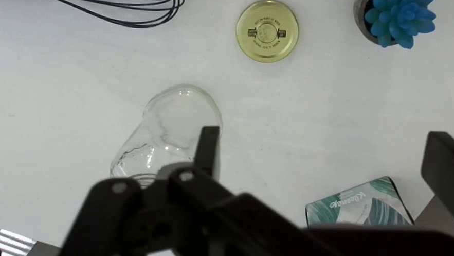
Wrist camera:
The round gold metal lid seen at (267, 25) — how wide is it in reality?
6.6 cm
The round gold metal lid seen at (267, 25) — depth?
39.8 cm
